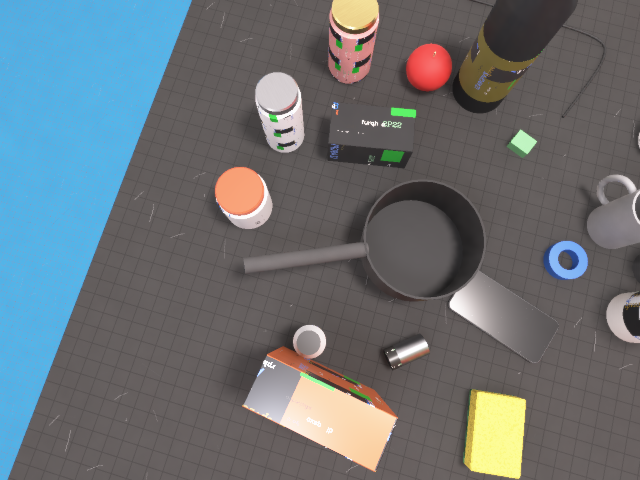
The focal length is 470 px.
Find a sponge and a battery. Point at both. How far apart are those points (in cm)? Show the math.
Sponge: pixel (494, 433), depth: about 65.8 cm
Battery: pixel (406, 351), depth: about 68.4 cm
Offset in the image plane: about 16.1 cm
Depth offset = 68.4 - 65.8 = 2.6 cm
Distance = sqrt(offset in the image plane^2 + depth offset^2) = sqrt(16.1^2 + 2.6^2) = 16.3 cm
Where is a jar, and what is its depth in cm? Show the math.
Position in the image: (352, 38)
Opposite edges: (329, 41), (374, 42)
Size in the image = sqrt((374 - 329)^2 + (42 - 41)^2) = 45 px
True size: about 6.7 cm
Distance = focal length * true size / size in the image = 470 * 6.7 / 45 = 70.0 cm
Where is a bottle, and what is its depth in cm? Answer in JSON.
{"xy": [309, 341], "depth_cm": 58.2}
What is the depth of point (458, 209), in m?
0.703
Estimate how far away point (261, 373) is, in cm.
49.5
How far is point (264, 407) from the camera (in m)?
0.489
